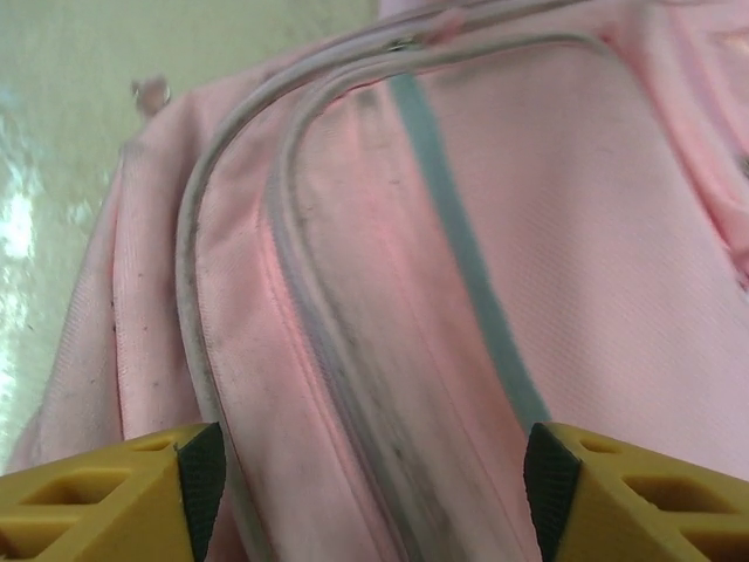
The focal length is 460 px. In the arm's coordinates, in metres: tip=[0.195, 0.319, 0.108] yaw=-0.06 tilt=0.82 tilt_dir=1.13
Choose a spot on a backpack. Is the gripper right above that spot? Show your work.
Backpack: pixel (609, 234)
Spot straight below the gripper: (335, 445)
Error right in the image ≈ 0.093 m
Error up in the image ≈ 0.068 m
Image right, in the arm's axes = (cos(yaw), sin(yaw)) = (cos(-0.06), sin(-0.06)) = (0.998, -0.060)
Image up, in the arm's axes = (-sin(yaw), cos(yaw)) = (0.060, 0.998)
Move = error right × image right + error up × image up = 0.093 × (0.998, -0.060) + 0.068 × (0.060, 0.998) = (0.097, 0.062) m
Target = tip + move = (0.195, 0.319) + (0.097, 0.062) = (0.292, 0.381) m
Length of the move = √(0.097² + 0.062²) = 0.115 m
Lined up (within 0.02 m)? 0.115 ≥ 0.02, so no
